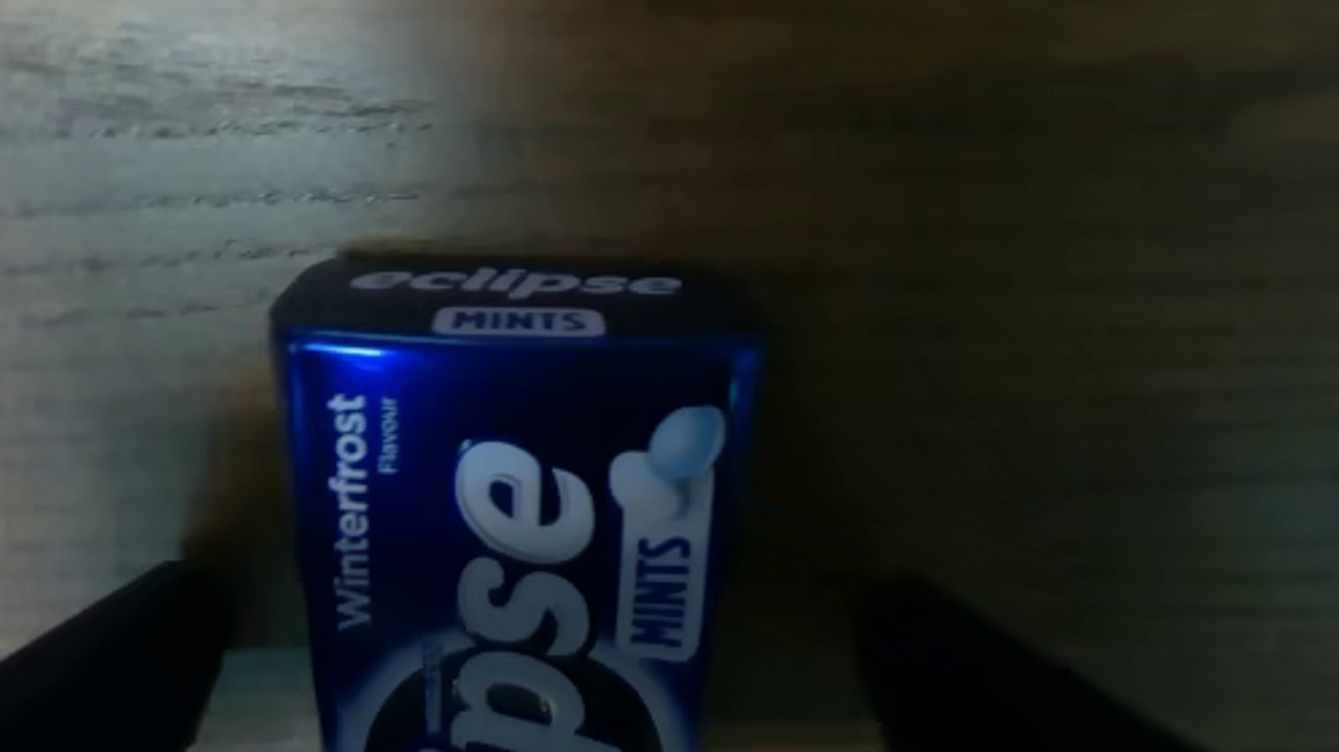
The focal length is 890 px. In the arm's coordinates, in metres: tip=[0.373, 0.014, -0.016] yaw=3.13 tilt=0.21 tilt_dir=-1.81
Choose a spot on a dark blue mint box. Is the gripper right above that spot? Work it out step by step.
Dark blue mint box: at (518, 521)
Where the gripper would land: (549, 570)
Offset right in the picture ≈ -0.004 m
Offset up in the picture ≈ 0.021 m
Picture right, in the arm's axes = (cos(yaw), sin(yaw)) = (cos(3.13), sin(3.13)) = (-1.000, 0.012)
Picture up, in the arm's axes = (-sin(yaw), cos(yaw)) = (-0.012, -1.000)
Move = offset right × picture right + offset up × picture up = -0.004 × (-1.000, 0.012) + 0.021 × (-0.012, -1.000) = (0.004, -0.021) m
Target = tip + move = (0.373, 0.014) + (0.004, -0.021) = (0.377, -0.007) m
Distance to move = √(0.004² + (-0.021)²) = 0.021 m
Lined up (within 0.02 m)? 0.021 ≥ 0.02, so no
